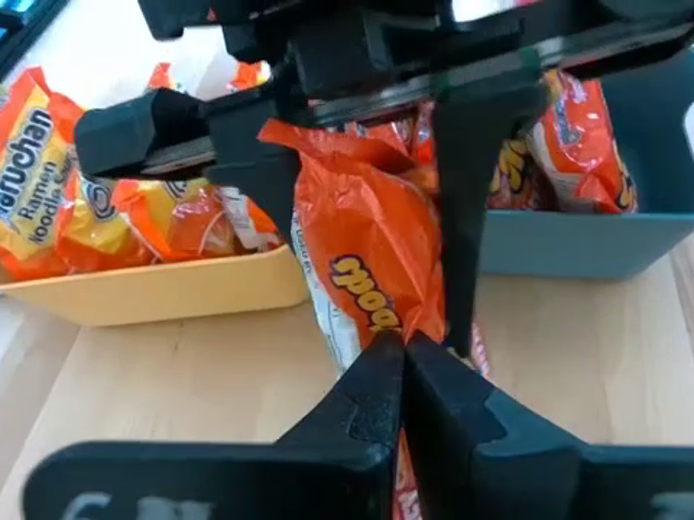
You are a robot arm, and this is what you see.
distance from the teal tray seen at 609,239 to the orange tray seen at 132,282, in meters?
0.248 meters
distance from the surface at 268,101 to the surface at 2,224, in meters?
0.197 meters
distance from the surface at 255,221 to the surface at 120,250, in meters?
0.076 meters
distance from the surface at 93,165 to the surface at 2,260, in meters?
0.159 meters
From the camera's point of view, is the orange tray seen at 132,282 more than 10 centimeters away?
Yes
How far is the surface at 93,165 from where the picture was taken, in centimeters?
14.7 centimeters
